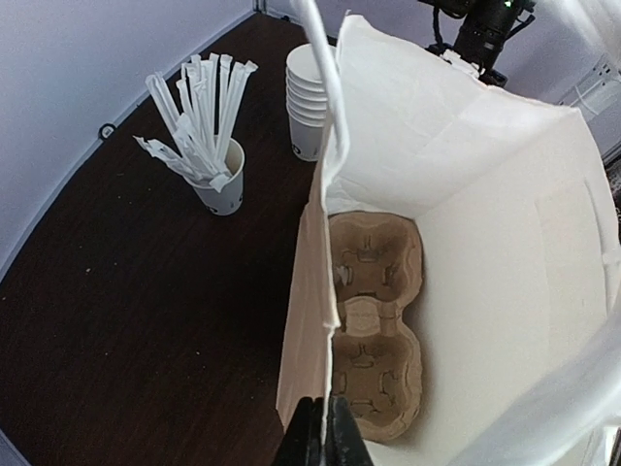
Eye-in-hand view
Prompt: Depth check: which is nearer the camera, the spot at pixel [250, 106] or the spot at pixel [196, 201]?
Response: Of the spot at pixel [250, 106] and the spot at pixel [196, 201], the lower depth value goes to the spot at pixel [196, 201].

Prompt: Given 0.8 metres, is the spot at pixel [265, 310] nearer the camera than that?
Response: Yes

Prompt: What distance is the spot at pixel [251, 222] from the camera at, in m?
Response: From the viewpoint of this photo, the spot at pixel [251, 222] is 0.505 metres away.

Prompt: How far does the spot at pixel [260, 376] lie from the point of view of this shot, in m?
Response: The spot at pixel [260, 376] is at a depth of 0.424 metres.

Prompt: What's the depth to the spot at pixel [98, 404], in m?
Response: The spot at pixel [98, 404] sits 0.374 metres from the camera.

